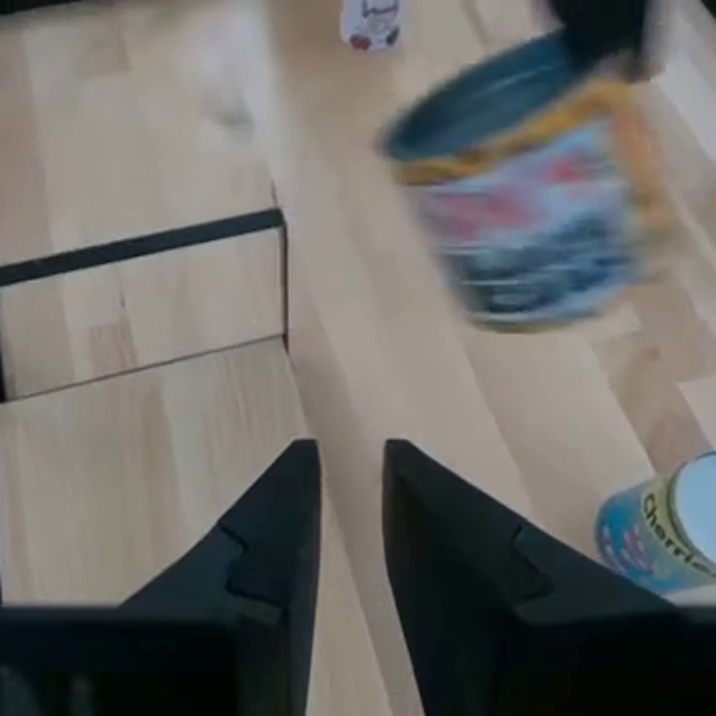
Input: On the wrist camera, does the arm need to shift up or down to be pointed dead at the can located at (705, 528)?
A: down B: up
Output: A
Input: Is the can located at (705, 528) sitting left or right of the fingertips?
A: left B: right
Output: B
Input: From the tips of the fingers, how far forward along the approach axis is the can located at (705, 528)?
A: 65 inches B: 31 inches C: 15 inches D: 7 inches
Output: D
